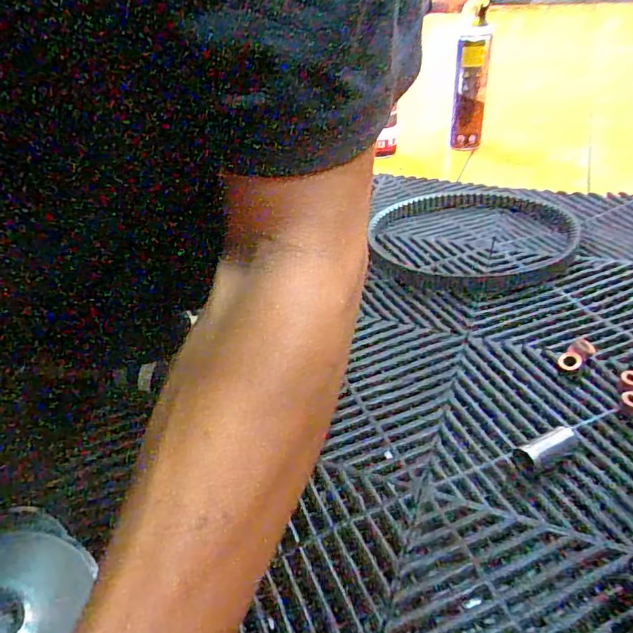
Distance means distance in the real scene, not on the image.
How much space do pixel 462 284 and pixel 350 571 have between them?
1.280 feet

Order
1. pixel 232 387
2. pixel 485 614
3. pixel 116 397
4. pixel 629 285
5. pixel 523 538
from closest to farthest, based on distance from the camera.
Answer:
1. pixel 232 387
2. pixel 116 397
3. pixel 485 614
4. pixel 523 538
5. pixel 629 285

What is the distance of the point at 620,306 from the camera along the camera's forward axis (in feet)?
2.026

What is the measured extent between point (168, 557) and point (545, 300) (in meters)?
0.545

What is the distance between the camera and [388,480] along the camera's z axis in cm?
41.7

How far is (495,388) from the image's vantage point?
49.7 cm

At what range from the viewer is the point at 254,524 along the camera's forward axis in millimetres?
196

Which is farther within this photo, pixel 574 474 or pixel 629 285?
pixel 629 285

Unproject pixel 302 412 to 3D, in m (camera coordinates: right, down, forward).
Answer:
(-0.006, 0.037, 0.208)

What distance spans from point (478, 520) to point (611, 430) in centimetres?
15.0

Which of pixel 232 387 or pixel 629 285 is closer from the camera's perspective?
pixel 232 387

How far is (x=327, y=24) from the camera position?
20.7 centimetres

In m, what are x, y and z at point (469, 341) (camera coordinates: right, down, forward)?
(0.161, 0.026, 0.557)

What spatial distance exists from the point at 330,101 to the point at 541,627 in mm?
331

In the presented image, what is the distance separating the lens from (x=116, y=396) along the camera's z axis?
0.281 m

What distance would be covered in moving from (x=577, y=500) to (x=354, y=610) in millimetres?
183

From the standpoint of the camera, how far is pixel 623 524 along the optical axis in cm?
37.3

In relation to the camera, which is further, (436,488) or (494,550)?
(436,488)

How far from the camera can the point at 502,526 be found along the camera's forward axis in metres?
0.382

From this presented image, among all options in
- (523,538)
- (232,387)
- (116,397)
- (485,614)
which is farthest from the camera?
(523,538)

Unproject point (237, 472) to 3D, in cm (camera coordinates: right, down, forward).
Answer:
(-2.9, 5.8, 19.6)

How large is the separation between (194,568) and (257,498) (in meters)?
0.032

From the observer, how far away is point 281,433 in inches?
8.00
